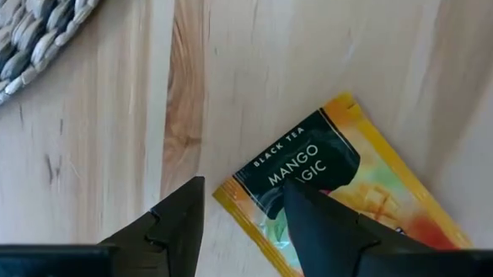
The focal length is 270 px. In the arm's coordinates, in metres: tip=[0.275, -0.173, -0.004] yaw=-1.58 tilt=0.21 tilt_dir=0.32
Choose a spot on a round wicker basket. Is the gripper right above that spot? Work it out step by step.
Round wicker basket: pixel (10, 38)
Spot straight below the gripper: (251, 192)
Error right in the image ≈ -0.087 m
Error up in the image ≈ 0.059 m
Image right, in the arm's axes = (cos(yaw), sin(yaw)) = (cos(-1.58), sin(-1.58)) = (-0.009, -1.000)
Image up, in the arm's axes = (-sin(yaw), cos(yaw)) = (1.000, -0.009)
Move = error right * image right + error up * image up = -0.087 * (-0.009, -1.000) + 0.059 * (1.000, -0.009) = (0.060, 0.086) m
Goal = tip + move = (0.275, -0.173) + (0.060, 0.086) = (0.335, -0.087) m
Length of the move = sqrt(0.060^2 + 0.086^2) = 0.105 m
Lined up (within 0.02 m)? 0.105 >= 0.02, so no
